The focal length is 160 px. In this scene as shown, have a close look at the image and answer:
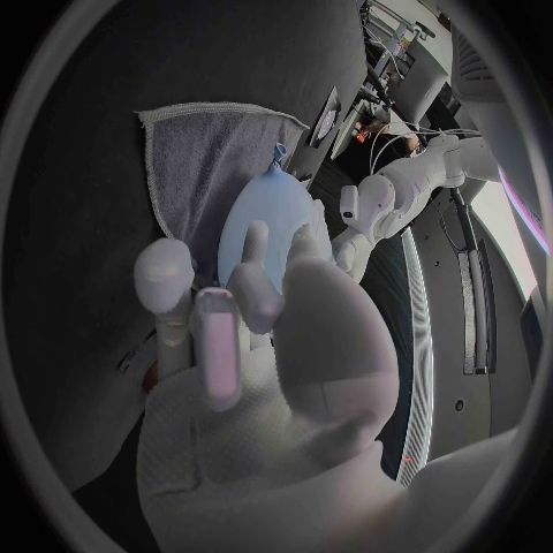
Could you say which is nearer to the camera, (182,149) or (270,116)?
(182,149)

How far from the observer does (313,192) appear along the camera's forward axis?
1247 millimetres

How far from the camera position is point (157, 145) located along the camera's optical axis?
7.6 centimetres

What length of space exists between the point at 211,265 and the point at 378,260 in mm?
1694

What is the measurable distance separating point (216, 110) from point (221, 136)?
0.02 meters

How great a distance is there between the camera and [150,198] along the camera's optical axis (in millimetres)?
98

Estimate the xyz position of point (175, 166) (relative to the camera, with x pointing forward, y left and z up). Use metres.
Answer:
(0.100, 0.079, 0.072)

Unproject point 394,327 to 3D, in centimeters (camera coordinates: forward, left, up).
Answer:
(108.5, -107.9, -36.8)

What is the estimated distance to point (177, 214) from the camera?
13.1 centimetres

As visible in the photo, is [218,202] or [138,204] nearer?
[138,204]

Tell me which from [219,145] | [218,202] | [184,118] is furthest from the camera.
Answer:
[218,202]

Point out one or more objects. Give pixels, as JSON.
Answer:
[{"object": "balloon", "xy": [272, 212]}]

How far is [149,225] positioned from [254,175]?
0.16 meters

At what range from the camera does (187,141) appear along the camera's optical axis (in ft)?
0.31

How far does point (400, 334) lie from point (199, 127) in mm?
1642

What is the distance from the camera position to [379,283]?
1255 mm

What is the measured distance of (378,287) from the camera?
4.029ft

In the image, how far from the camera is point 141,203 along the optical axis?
91 mm
